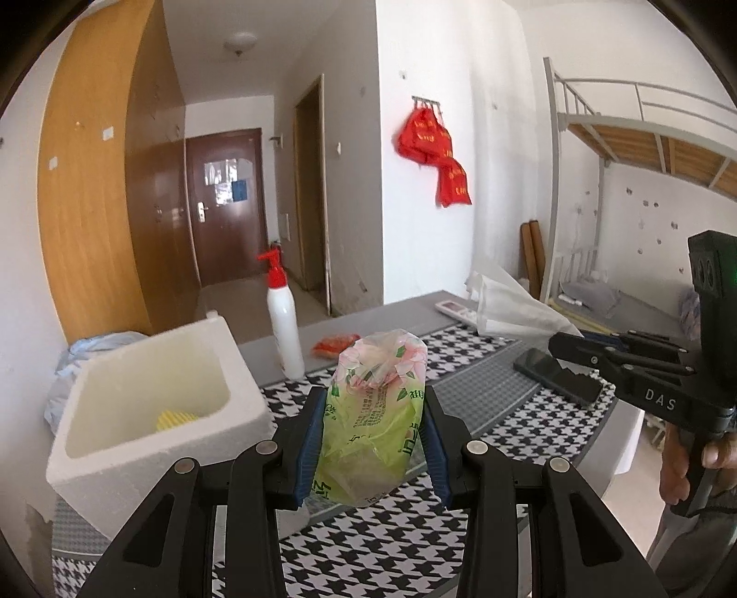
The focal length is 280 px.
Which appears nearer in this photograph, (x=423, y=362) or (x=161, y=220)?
(x=423, y=362)

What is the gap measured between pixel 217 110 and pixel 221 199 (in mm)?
1287

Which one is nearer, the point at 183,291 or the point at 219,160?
the point at 183,291

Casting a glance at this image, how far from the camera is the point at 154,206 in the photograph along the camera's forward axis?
52.41 inches

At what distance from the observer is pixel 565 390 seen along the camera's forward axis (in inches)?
13.85

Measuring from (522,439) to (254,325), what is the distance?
2.306m

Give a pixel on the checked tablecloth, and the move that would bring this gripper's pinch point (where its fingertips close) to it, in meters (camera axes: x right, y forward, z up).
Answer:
(391, 552), offset (0.019, 0.059, -0.173)

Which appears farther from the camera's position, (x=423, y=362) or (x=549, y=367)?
(x=549, y=367)

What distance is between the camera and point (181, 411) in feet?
0.825

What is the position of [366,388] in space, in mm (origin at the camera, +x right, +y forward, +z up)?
(-1, 116, -29)

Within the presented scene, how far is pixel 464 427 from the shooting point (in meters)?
0.091

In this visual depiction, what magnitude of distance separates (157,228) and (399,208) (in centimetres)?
156.6

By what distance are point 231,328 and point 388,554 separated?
2393mm

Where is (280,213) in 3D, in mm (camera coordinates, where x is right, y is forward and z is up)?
(-1147, 3320, 1367)

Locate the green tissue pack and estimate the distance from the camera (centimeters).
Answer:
(372,414), 10.4 centimeters

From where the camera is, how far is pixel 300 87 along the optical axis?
1.985 meters

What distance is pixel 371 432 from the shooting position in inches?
3.86

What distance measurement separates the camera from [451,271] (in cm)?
180.0

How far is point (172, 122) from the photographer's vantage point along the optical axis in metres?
1.654

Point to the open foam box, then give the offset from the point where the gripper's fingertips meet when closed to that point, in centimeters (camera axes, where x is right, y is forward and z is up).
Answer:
(152,414), offset (-24.1, 10.1, -7.0)
